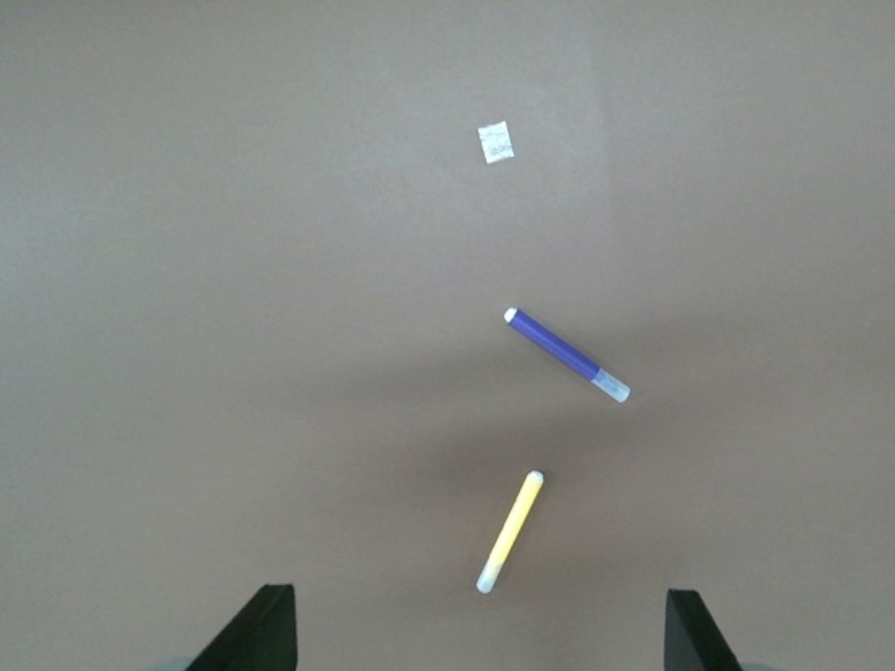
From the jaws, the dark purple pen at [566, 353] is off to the right as seen in the photo.
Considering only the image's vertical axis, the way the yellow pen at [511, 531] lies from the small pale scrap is down.
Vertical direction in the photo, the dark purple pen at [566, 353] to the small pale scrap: up.
